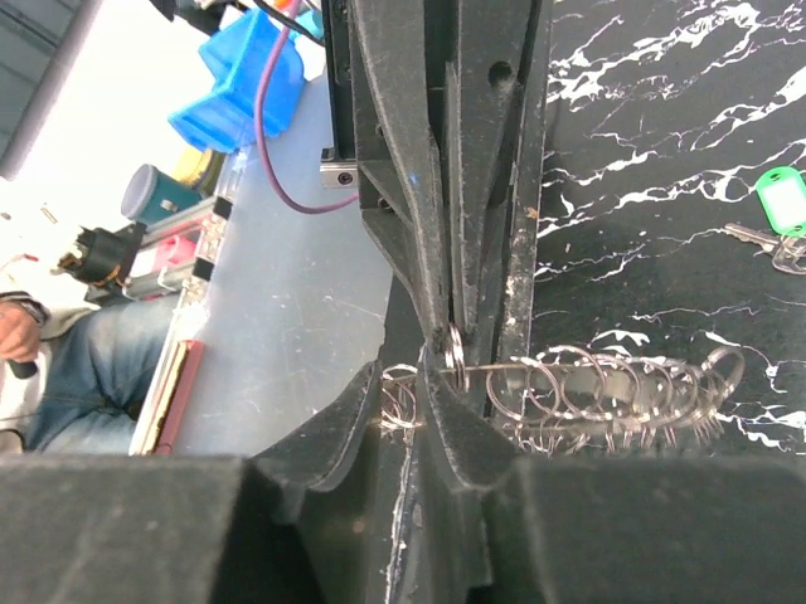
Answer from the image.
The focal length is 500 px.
**Question:** What's the depth of the green-tagged key seen at (782,189) in this frame?
a) 0.296 meters b) 0.147 meters
**Answer:** a

**Question:** Which direction, left or right, aligns the end effector with the green-tagged key seen at (782,189)?
a) right b) left
**Answer:** a

